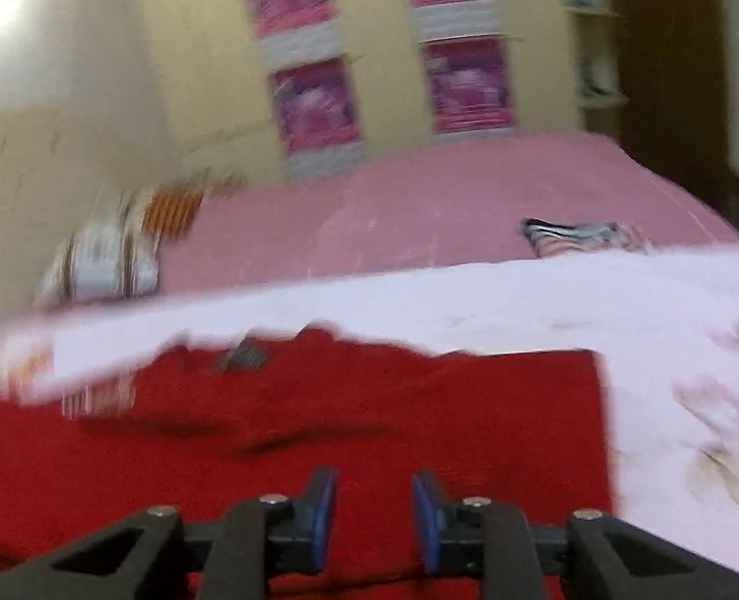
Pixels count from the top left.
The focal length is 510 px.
the striped folded cloth at (581, 235) observed depth:
932 millimeters
distance from the spot at (403, 173) to the red garment at (286, 441):
1461 millimeters
Euclidean distance the spot at (114, 182) to the striped folded cloth at (581, 235):
1839 millimeters
more distant of the spot at (114, 182) / the spot at (660, 474):
the spot at (114, 182)
